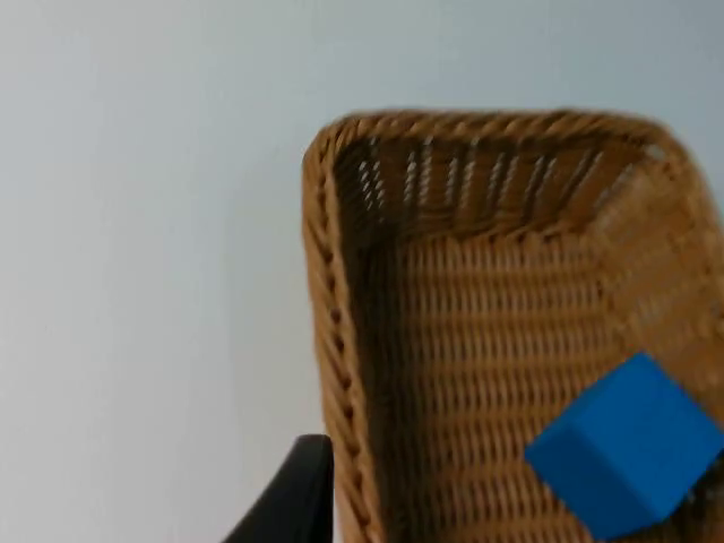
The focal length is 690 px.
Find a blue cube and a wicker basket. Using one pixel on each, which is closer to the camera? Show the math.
Blue cube: pixel (625, 453), depth ≈ 27.8 cm
Wicker basket: pixel (496, 255), depth ≈ 37.3 cm
Depths: 27.8 < 37.3
Closer: blue cube
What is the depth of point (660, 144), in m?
0.350
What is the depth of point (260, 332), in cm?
33.5
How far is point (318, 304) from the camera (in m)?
0.281
